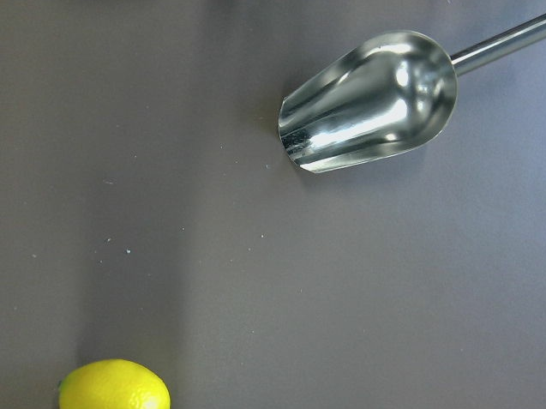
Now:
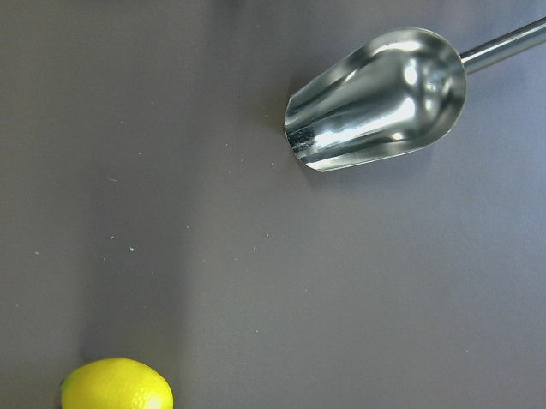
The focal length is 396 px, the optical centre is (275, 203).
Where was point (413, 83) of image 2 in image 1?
[405, 85]
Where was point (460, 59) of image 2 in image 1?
[451, 61]
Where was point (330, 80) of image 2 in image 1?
[323, 82]
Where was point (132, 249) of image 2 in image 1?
[128, 251]
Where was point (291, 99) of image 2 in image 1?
[284, 102]
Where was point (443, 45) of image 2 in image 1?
[434, 47]
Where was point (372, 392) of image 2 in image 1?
[368, 391]
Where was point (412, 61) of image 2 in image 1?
[404, 63]
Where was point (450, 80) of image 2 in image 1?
[441, 81]
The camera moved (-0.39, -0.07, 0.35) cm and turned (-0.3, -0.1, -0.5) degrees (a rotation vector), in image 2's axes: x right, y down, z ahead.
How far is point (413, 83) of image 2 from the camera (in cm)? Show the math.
Match in image 1: (405, 85)
Lens distortion: small
With the camera's turn undone = (405, 85) rotated by (0.3, 0.1, 0.5) degrees = (407, 84)
Shift in x = 407 - 413 = -6 px, too small to triangulate
Depth ≈ 32.7 cm
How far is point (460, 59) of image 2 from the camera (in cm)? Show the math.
Match in image 1: (451, 61)
Lens distortion: small
With the camera's turn undone = (451, 61) rotated by (0.3, 0.1, 0.5) degrees = (453, 60)
Shift in x = 453 - 460 = -7 px, too small to triangulate
Depth ≈ 30.8 cm
